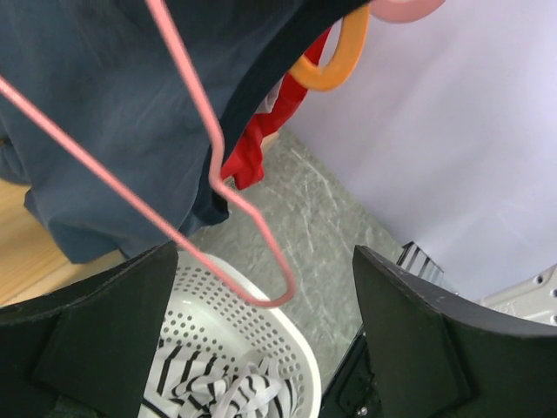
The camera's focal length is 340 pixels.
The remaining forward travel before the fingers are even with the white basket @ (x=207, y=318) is 9 cm.
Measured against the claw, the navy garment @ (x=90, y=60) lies left.
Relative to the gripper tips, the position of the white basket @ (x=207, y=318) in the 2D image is lower.
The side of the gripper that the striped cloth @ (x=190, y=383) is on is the left.
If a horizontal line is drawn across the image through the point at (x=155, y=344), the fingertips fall above it.
